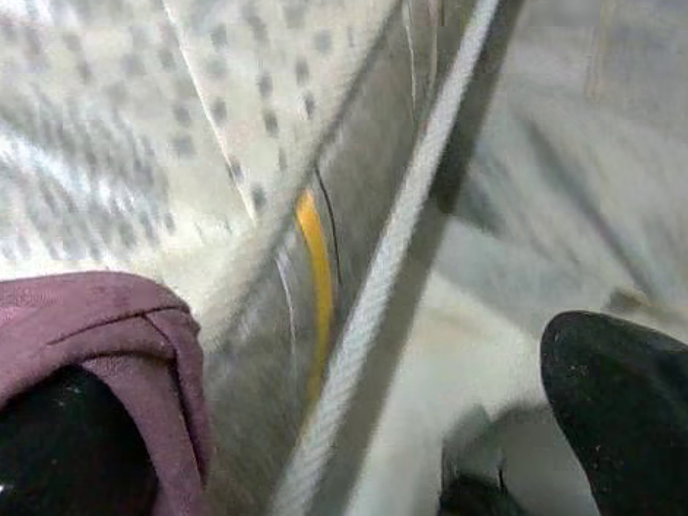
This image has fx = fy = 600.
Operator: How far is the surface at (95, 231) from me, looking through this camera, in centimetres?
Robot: 18.4 cm.
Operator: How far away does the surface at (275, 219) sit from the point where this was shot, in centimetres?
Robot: 19.5 cm.
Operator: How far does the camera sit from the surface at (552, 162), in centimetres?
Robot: 81.5 cm.
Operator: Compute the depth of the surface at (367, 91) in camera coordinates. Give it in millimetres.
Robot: 239 mm.
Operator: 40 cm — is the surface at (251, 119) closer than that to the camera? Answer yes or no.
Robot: Yes.
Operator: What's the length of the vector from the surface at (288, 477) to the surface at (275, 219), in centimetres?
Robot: 9.3 cm.
